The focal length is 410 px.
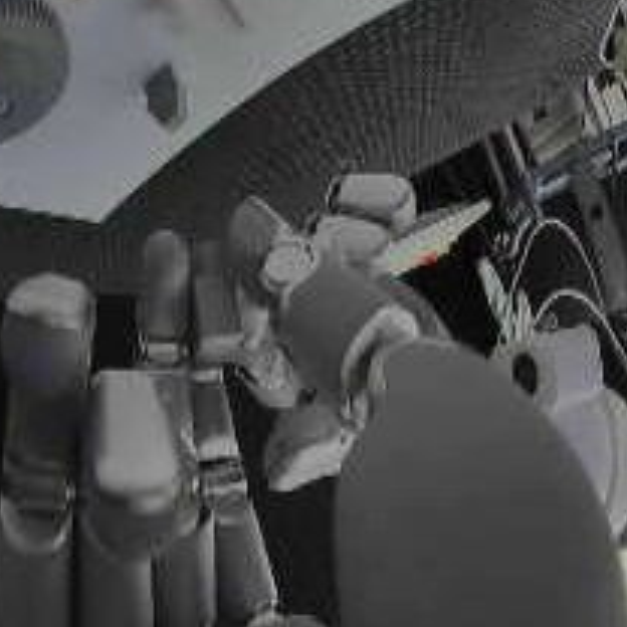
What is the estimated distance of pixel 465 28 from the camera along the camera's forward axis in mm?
285

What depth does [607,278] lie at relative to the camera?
3.205 feet

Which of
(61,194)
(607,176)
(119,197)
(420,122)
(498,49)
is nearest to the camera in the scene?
(61,194)

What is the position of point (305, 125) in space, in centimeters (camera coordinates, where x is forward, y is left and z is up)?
(33.8, 0.5, 12.9)

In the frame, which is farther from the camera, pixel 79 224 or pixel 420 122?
pixel 420 122

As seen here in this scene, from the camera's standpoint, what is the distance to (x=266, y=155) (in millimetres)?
358

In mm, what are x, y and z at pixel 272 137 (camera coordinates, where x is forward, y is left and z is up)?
(329, 32, 118)

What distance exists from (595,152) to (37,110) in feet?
4.218

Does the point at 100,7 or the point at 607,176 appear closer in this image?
the point at 100,7

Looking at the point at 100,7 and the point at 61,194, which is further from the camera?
the point at 61,194

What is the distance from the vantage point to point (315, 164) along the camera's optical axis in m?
0.425

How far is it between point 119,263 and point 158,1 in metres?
0.291

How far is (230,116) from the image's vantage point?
27.0cm

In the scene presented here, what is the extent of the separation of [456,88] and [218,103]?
0.861ft

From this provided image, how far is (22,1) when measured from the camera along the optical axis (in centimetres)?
10.8

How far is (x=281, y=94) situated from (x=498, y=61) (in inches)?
9.12

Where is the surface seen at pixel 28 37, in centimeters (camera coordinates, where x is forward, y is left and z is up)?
(11.4, 9.9, 8.4)

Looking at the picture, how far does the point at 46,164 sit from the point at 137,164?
2.62 inches

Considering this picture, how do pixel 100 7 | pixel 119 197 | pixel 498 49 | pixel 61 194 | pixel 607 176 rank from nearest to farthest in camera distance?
1. pixel 100 7
2. pixel 61 194
3. pixel 119 197
4. pixel 498 49
5. pixel 607 176

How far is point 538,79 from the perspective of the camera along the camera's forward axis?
43.4 centimetres

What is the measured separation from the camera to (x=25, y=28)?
111 millimetres

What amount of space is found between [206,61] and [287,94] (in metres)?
0.090

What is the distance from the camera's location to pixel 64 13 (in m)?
0.127
